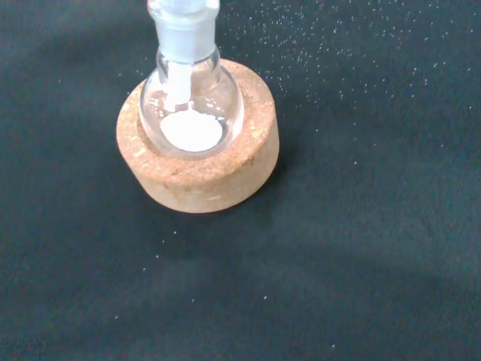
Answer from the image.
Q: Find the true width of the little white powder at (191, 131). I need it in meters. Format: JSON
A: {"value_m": 0.025}
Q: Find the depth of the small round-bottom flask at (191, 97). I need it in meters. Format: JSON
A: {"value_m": 0.199}
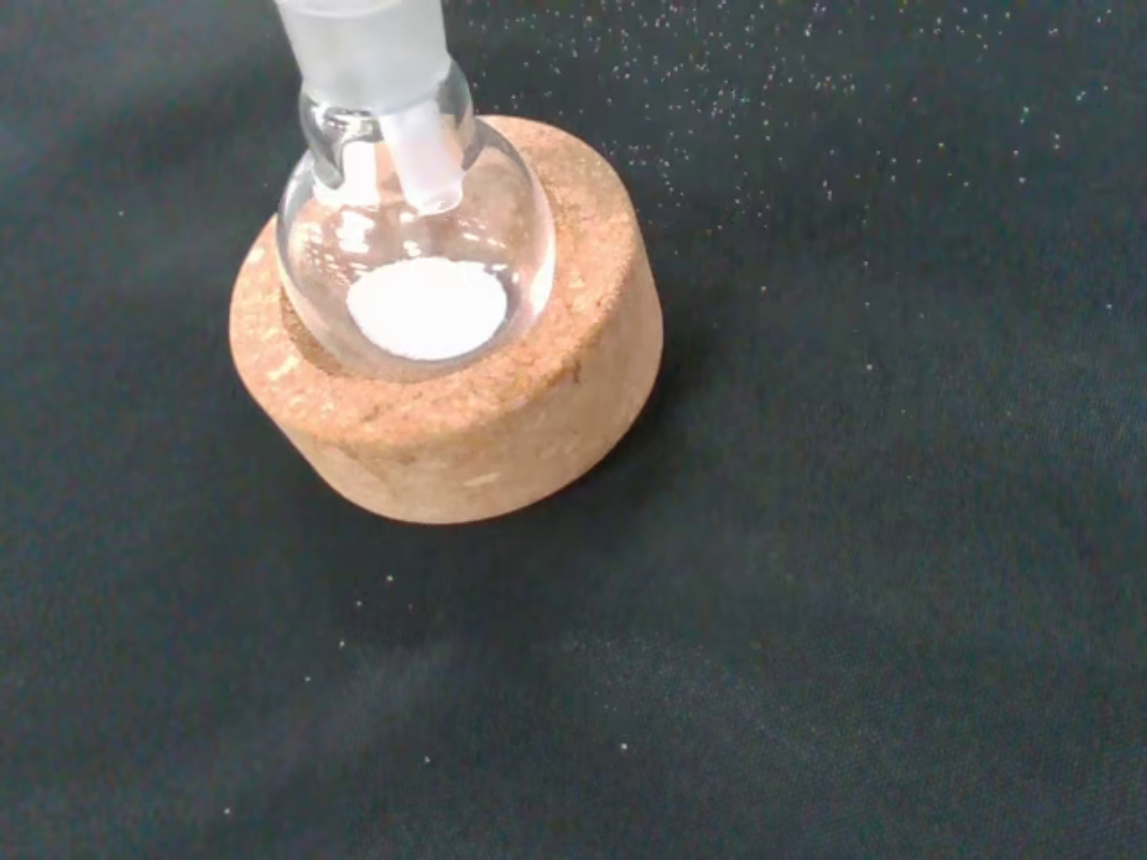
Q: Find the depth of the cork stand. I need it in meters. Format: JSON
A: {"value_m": 0.183}
